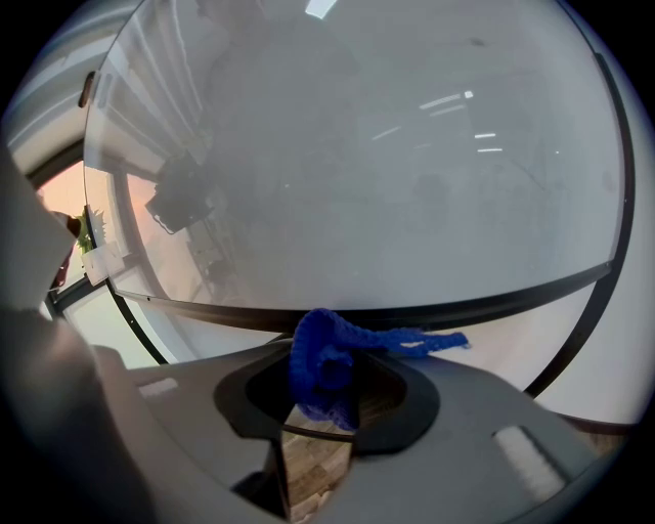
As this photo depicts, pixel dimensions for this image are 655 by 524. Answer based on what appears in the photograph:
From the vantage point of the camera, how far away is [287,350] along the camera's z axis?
0.079 m

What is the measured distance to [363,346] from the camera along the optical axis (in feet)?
0.263

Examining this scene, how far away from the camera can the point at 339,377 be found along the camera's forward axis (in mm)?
86

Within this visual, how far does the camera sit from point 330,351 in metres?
0.083

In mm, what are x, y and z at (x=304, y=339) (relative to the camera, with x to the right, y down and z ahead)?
(-13, 44, 80)

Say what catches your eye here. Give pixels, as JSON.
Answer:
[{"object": "blue cloth", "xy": [325, 363]}]

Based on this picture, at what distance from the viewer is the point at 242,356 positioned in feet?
0.217

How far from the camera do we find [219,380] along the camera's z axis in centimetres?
4.6

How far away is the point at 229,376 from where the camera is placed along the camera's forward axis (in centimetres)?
5.0

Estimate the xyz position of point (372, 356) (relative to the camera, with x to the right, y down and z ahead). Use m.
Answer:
(0.024, 0.053, 0.075)

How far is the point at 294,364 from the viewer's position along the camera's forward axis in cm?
7.6
